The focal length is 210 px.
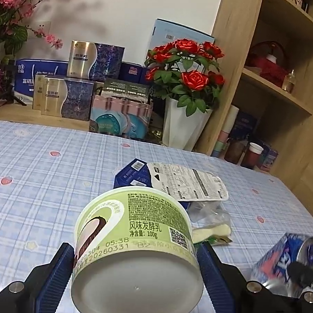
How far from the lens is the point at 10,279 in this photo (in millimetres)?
190

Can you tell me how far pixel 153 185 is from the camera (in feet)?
1.281

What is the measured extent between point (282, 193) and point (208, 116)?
416 mm

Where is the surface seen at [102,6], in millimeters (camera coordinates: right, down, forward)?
(-227, -724, 808)

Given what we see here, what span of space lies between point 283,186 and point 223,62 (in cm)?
56.9

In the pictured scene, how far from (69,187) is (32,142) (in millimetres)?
234

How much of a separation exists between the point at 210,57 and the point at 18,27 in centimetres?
82.7

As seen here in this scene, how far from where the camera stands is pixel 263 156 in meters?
0.956

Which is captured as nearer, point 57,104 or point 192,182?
point 192,182

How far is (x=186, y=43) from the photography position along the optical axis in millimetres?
601

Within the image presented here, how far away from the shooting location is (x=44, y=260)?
0.785 feet

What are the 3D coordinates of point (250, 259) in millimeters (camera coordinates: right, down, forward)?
(195, 196, 364)

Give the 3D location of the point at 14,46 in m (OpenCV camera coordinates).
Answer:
(-0.673, -0.587, 0.782)

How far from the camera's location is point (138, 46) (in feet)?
3.012

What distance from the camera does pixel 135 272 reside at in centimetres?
8.5

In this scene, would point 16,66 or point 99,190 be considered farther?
point 16,66

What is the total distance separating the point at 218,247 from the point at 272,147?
2.588 feet

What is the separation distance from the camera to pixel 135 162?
47.8 centimetres

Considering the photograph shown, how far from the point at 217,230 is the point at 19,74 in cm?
101.8

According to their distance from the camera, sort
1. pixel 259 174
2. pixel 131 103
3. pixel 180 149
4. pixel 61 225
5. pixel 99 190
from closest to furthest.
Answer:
1. pixel 61 225
2. pixel 99 190
3. pixel 131 103
4. pixel 180 149
5. pixel 259 174

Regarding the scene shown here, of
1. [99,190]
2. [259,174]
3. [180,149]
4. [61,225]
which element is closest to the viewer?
[61,225]

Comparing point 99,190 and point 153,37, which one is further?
point 153,37

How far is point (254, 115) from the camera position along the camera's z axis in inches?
43.01
